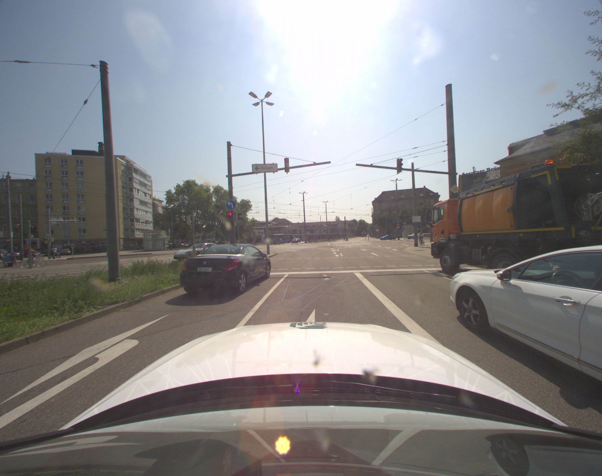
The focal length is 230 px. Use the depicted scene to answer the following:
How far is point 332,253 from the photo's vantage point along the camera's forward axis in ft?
73.0

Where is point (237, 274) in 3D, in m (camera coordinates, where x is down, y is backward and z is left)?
(0.99, -5.95, 1.79)

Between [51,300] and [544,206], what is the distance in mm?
11300

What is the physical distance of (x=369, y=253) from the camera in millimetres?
20666

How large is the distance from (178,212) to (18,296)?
66.4 meters

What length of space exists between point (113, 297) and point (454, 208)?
11.4 meters

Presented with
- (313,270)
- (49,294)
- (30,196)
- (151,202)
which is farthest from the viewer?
(151,202)

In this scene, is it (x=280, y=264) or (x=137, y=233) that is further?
(x=137, y=233)

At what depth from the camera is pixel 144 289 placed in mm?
6063

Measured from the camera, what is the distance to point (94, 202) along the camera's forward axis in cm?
5375

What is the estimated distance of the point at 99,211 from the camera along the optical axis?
177 ft

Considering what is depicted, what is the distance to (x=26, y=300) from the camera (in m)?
4.53

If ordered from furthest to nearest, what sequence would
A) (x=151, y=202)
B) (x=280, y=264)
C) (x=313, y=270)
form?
1. (x=151, y=202)
2. (x=280, y=264)
3. (x=313, y=270)

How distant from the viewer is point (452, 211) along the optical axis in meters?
9.06

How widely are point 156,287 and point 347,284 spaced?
5641 mm

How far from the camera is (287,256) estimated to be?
1972 centimetres

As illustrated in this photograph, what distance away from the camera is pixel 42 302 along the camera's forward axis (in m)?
4.61

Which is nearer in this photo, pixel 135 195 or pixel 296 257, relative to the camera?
pixel 296 257

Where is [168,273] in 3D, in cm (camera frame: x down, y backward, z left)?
(126, -783, 473)

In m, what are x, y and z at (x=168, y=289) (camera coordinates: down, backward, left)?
(1.54, -6.59, 4.02)

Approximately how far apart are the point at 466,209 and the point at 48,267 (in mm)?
27569

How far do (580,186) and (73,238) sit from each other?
7713 centimetres

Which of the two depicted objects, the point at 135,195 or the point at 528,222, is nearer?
the point at 528,222
